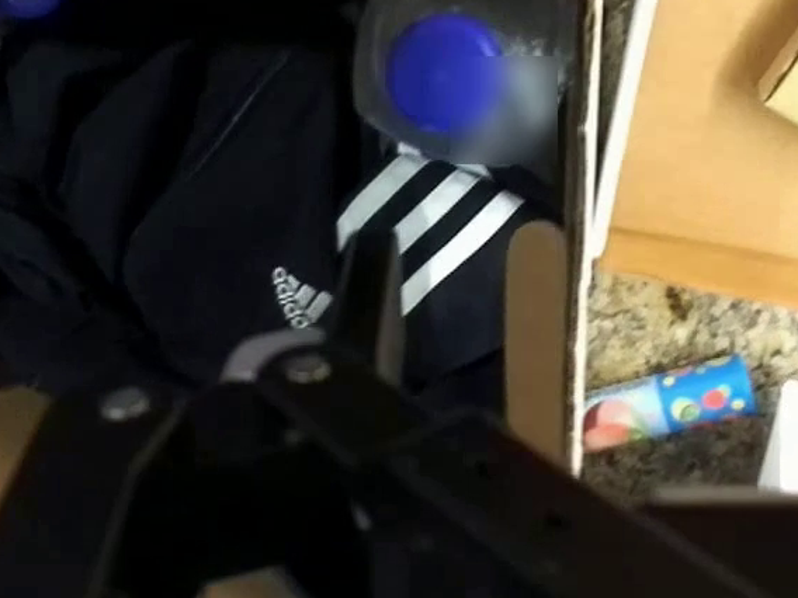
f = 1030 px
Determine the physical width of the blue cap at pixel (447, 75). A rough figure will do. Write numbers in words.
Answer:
three centimetres
